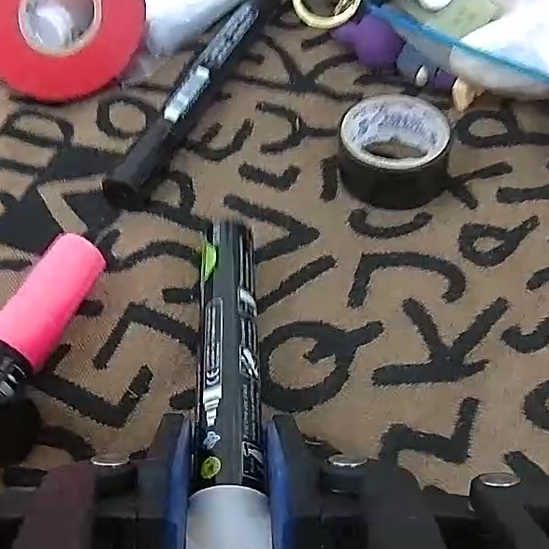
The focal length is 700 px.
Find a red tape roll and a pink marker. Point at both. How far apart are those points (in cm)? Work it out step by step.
Red tape roll: at (60, 21), depth ≈ 28.8 cm
Pink marker: at (18, 341), depth ≈ 19.2 cm
Gap in the image plane ≈ 12.9 cm
Depth gap = 28.8 − 19.2 = 9.6 cm
Distance = √(gap in the image plane² + depth gap²) = √(12.9² + 9.6²) = 16.1 cm
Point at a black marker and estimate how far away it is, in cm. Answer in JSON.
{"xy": [127, 185], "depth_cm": 24.0}
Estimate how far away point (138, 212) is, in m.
0.246
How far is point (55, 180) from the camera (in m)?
0.263
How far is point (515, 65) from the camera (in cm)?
23.2
